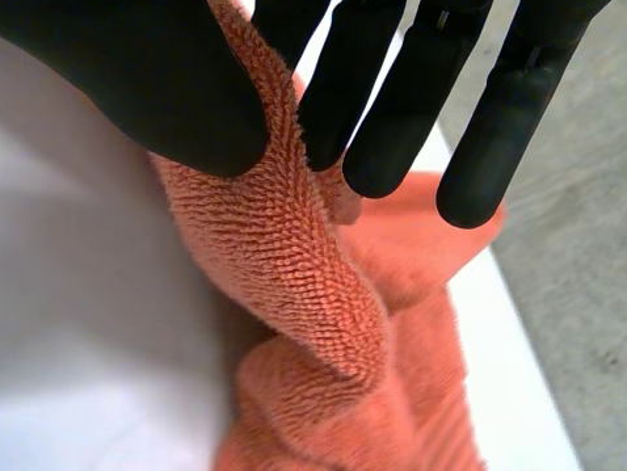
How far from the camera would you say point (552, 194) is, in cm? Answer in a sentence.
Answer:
The range from the camera to point (552, 194) is 63.5 cm.
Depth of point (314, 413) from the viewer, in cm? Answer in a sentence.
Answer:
Point (314, 413) sits 17.1 cm from the camera.
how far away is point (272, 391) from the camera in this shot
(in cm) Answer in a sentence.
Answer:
The camera sees point (272, 391) at a depth of 17.7 cm.
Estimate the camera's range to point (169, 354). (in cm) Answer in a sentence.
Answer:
The distance from the camera to point (169, 354) is 18.9 cm.
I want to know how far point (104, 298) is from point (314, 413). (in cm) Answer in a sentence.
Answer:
The vector from point (104, 298) to point (314, 413) has a length of 8.1 cm.
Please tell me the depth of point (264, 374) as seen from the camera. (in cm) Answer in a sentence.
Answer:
The camera sees point (264, 374) at a depth of 18.2 cm.
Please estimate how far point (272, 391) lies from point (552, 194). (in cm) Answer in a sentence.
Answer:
Between point (272, 391) and point (552, 194), the distance is 56.2 cm.
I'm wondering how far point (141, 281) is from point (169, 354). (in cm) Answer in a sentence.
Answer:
Measured point to point, point (169, 354) and point (141, 281) are 2.9 cm apart.
